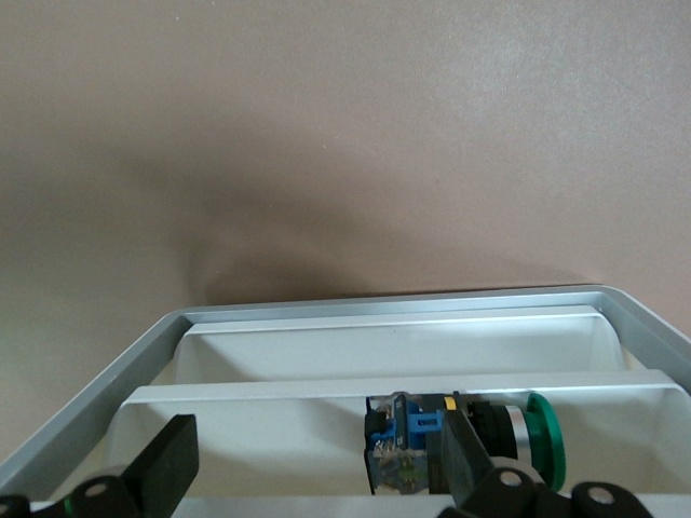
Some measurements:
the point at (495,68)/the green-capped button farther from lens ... point at (495,68)
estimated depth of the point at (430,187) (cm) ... 24.4
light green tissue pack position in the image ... Can't see any light green tissue pack
